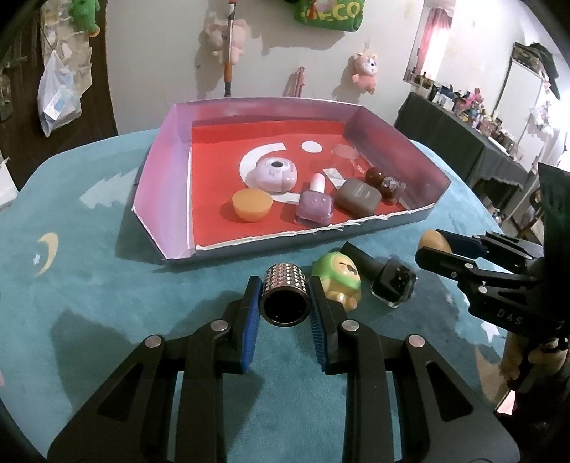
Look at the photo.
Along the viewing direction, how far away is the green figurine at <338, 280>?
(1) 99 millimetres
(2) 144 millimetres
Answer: 2
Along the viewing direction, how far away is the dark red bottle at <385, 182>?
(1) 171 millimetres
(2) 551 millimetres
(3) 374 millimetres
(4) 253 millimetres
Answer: 4
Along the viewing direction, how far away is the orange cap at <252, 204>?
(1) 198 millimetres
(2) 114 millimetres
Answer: 1
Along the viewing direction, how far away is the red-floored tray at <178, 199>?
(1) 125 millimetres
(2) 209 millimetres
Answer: 2
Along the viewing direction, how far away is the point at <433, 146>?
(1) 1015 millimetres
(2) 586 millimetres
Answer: 1
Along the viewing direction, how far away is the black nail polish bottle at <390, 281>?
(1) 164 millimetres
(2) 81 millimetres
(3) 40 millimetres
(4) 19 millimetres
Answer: 1
